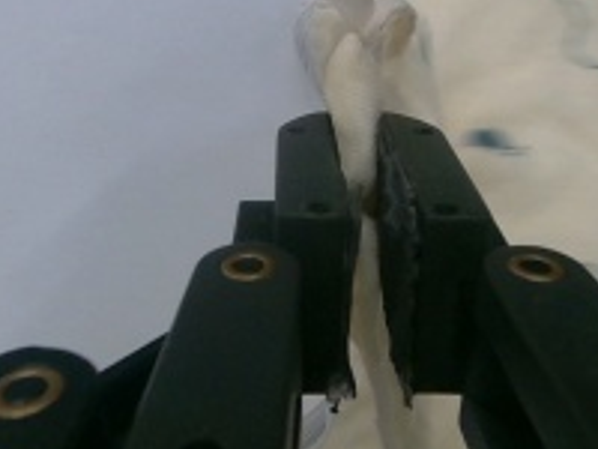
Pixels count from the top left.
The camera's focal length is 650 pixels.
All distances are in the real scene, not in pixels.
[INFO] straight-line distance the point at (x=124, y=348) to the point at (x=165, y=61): 9 cm
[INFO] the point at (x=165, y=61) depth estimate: 20 cm
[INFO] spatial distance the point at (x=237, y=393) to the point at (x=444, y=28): 17 cm
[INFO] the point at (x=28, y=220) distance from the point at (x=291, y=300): 13 cm
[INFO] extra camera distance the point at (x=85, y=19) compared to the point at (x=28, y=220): 3 cm
